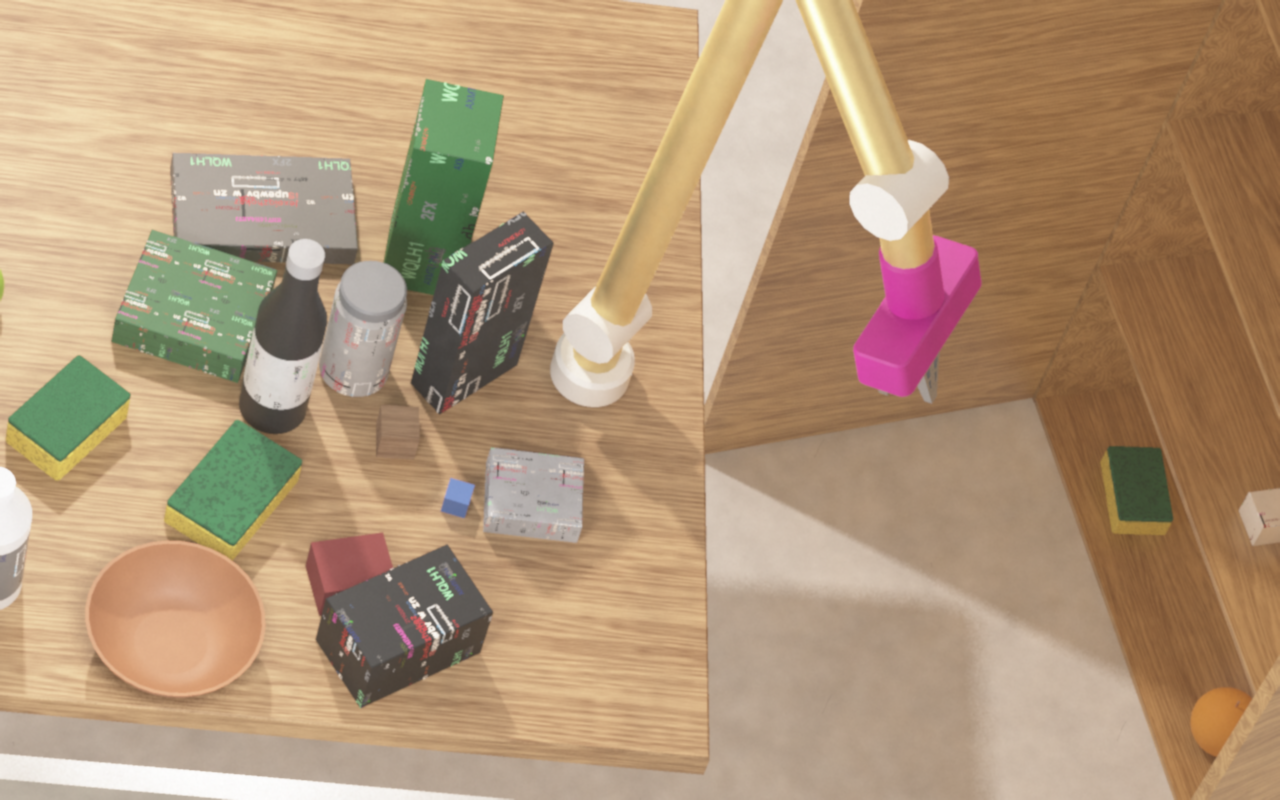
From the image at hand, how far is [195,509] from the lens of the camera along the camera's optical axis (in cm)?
376.4

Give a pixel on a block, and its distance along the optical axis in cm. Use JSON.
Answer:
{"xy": [457, 498], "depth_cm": 383.5}

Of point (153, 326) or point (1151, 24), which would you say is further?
point (1151, 24)

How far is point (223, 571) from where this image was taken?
147.05 inches

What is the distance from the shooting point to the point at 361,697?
3714mm

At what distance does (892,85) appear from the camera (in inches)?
167.97

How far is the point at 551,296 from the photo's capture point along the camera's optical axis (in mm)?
4000

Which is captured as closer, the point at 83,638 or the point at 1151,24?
the point at 83,638

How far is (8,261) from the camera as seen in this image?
3908 mm

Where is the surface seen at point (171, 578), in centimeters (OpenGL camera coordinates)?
(-39.5, -15.1, -374.2)

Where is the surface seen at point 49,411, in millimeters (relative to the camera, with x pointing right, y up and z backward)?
(-504, -10, -3786)

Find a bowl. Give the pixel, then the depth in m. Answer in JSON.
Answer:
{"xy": [175, 619], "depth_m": 3.735}

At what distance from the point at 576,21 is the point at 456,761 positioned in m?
0.806

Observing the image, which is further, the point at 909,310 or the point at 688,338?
the point at 688,338

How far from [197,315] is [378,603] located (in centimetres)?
33.9

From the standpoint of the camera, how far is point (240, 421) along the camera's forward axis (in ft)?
12.540

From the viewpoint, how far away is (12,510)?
3.618m

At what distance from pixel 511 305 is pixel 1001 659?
1064 mm

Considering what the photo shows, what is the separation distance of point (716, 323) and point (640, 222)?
115.2cm
